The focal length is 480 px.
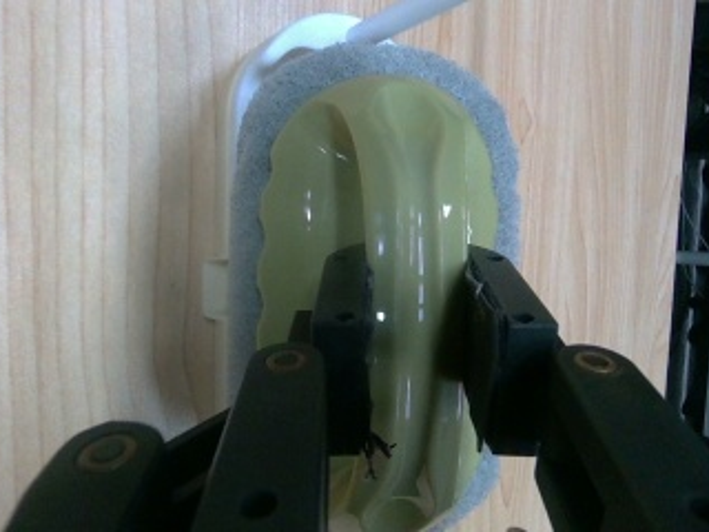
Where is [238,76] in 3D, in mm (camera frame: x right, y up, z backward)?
(-37, 60, -153)

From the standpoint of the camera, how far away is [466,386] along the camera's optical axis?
0.299 ft

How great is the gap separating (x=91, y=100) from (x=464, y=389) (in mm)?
122

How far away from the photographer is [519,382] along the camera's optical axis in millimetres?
77

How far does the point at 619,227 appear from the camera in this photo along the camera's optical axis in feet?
0.997

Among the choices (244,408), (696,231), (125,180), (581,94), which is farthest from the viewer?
(696,231)

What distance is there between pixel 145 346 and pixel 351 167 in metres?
0.089

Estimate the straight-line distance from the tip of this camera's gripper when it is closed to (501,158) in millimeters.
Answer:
65

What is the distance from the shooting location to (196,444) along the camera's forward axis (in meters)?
0.067

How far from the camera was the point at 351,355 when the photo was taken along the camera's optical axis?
0.076 metres

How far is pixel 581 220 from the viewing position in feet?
0.910

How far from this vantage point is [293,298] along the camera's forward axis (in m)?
0.107

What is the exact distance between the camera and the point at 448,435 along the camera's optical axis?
3.66 inches

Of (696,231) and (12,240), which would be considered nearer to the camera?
(12,240)

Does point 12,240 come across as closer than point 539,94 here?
Yes

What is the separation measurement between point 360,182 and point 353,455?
5.2cm

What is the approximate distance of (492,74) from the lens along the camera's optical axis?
225 mm

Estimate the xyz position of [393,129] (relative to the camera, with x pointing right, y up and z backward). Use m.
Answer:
(0.008, 0.027, -0.096)

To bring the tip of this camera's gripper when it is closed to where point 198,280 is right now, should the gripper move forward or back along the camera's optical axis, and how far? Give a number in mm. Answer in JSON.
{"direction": "forward", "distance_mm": 40}

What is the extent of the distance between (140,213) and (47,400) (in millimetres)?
57

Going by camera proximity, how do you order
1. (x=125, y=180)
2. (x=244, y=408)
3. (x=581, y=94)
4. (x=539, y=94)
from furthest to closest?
(x=581, y=94) → (x=539, y=94) → (x=125, y=180) → (x=244, y=408)

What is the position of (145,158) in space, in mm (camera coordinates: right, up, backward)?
(-61, 31, -141)

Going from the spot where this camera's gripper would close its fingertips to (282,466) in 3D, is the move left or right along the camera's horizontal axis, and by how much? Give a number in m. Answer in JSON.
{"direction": "left", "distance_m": 0.019}

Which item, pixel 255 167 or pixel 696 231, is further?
pixel 696 231

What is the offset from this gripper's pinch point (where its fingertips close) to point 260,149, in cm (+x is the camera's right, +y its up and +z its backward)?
(-3.4, 3.5, -0.5)

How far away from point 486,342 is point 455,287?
0.054 feet

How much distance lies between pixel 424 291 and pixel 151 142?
0.097 meters
